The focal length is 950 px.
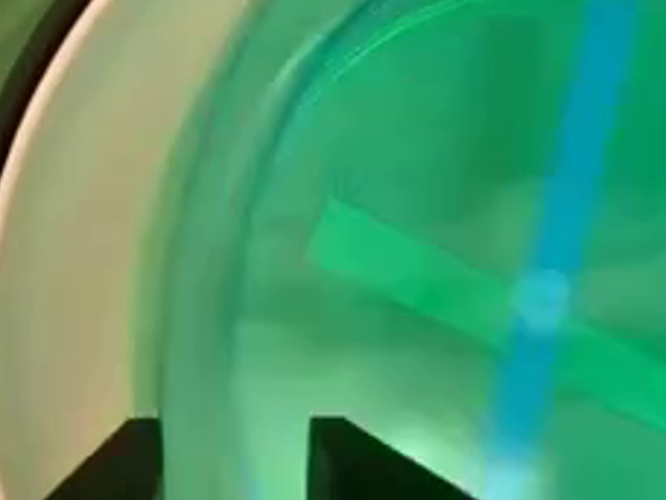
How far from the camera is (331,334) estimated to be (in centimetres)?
19.5

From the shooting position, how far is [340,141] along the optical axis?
7.51 inches

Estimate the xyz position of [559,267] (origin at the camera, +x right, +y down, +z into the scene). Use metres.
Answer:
(0.045, 0.004, 0.206)

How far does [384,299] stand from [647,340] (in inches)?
2.24

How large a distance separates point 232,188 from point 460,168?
4.6cm

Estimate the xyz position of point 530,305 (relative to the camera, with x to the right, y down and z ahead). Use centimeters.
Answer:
(3.9, 1.2, 20.5)

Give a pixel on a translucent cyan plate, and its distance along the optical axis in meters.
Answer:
(544, 194), 0.202 meters

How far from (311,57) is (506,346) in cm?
7.2

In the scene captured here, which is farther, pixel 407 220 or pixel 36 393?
pixel 407 220

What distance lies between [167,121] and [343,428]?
0.305ft

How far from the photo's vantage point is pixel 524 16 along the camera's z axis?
7.64 inches

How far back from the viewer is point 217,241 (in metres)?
0.184

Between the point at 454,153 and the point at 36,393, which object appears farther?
the point at 454,153

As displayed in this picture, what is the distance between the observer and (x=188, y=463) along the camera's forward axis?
18.1 centimetres

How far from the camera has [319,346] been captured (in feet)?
0.637

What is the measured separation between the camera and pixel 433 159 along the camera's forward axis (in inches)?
7.70

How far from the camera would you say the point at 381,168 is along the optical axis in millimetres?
193

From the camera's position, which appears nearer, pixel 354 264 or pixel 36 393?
pixel 36 393
